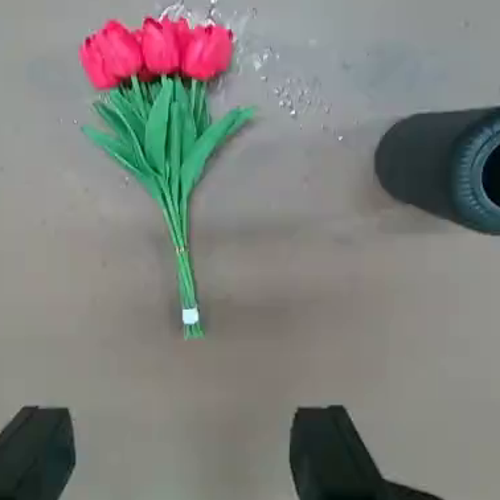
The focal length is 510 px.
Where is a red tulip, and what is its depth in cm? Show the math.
Position in the image: (208, 49)
Opposite edges: (203, 78), (211, 26)
Apparent size = √((211 − 203)² + (78 − 26)²) = 53 px
Actual size ≈ 5.0 cm
Depth = focal length × actual size / apparent size = 510 × 5.0 / 53 = 48.1 cm
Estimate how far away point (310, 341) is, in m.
0.595
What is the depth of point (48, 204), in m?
0.558
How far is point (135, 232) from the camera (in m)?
0.565
